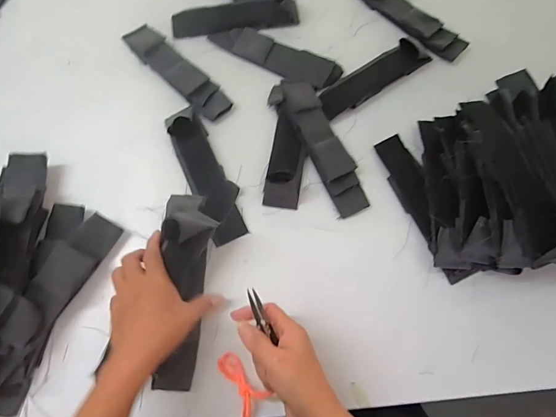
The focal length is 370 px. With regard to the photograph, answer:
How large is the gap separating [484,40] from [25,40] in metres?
0.703

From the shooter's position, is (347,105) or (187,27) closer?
(347,105)

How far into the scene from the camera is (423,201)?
18.05 inches

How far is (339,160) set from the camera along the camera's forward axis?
1.538 ft

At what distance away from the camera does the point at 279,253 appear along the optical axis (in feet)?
1.525

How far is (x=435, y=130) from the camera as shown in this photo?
47.9cm

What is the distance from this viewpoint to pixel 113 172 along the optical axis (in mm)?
618

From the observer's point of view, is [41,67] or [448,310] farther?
[41,67]

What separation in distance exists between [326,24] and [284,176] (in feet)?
0.985

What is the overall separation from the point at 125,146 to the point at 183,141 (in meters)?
0.193

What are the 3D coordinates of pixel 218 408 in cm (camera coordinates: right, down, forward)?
(-6.4, 21.4, 40.6)

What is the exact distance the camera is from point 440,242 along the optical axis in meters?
0.418

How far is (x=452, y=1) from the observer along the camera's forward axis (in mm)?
586

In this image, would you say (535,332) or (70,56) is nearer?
(535,332)

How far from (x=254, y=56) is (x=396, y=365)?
1.493 feet

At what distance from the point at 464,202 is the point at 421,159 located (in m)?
0.084

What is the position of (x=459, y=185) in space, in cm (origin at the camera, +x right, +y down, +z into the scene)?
(21.9, -2.8, 43.8)

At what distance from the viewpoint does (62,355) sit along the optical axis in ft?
1.402

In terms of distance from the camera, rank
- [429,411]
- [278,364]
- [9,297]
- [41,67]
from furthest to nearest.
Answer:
[429,411]
[41,67]
[9,297]
[278,364]

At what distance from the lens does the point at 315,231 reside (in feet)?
1.537

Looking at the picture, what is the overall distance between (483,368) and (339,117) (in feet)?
1.140

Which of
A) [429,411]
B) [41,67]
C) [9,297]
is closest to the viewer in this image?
[9,297]

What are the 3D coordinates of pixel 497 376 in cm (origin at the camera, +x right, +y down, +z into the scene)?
(23.9, 18.2, 40.6)
